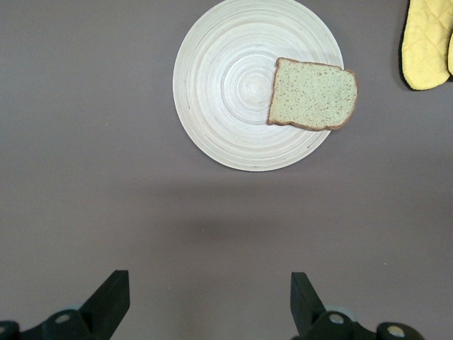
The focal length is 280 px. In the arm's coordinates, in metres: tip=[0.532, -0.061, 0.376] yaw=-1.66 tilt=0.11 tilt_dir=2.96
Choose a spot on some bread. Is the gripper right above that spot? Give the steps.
Bread: at (315, 95)
Spot straight below the gripper: (225, 165)
Offset right in the picture ≈ 0.158 m
Offset up in the picture ≈ 0.129 m
Picture right, in the arm's axes = (cos(yaw), sin(yaw)) = (cos(-1.66), sin(-1.66)) = (-0.089, -0.996)
Picture up, in the arm's axes = (-sin(yaw), cos(yaw)) = (0.996, -0.089)
Move = offset right × picture right + offset up × picture up = 0.158 × (-0.089, -0.996) + 0.129 × (0.996, -0.089) = (0.114, -0.169) m
Target = tip + move = (0.532, -0.061) + (0.114, -0.169) = (0.646, -0.230) m
Distance to move = √(0.114² + (-0.169)²) = 0.204 m
Lined up (within 0.02 m)? 0.204 ≥ 0.02, so no
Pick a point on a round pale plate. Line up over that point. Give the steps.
Round pale plate: at (228, 53)
Spot straight below the gripper: (225, 165)
Offset right in the picture ≈ 0.011 m
Offset up in the picture ≈ 0.207 m
Picture right, in the arm's axes = (cos(yaw), sin(yaw)) = (cos(-1.66), sin(-1.66)) = (-0.089, -0.996)
Picture up, in the arm's axes = (-sin(yaw), cos(yaw)) = (0.996, -0.089)
Move = offset right × picture right + offset up × picture up = 0.011 × (-0.089, -0.996) + 0.207 × (0.996, -0.089) = (0.205, -0.029) m
Target = tip + move = (0.532, -0.061) + (0.205, -0.029) = (0.737, -0.090) m
Distance to move = √(0.205² + (-0.029)²) = 0.207 m
Lined up to begin with (within 0.02 m)? 0.207 ≥ 0.02, so no
